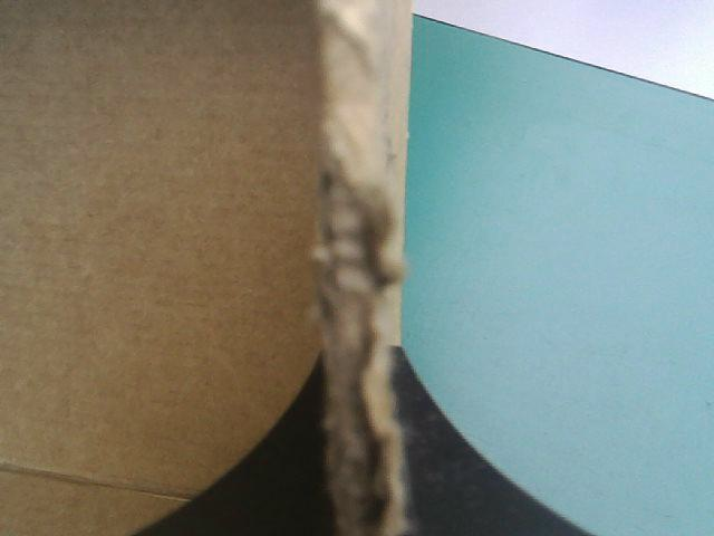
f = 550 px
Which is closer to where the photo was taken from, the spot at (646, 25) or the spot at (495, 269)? spot at (495, 269)
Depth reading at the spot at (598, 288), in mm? 352
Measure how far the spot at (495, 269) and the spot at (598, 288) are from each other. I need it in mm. 64
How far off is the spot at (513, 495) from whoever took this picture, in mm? 69
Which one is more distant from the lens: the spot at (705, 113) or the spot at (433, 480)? spot at (705, 113)
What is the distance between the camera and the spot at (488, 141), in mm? 409
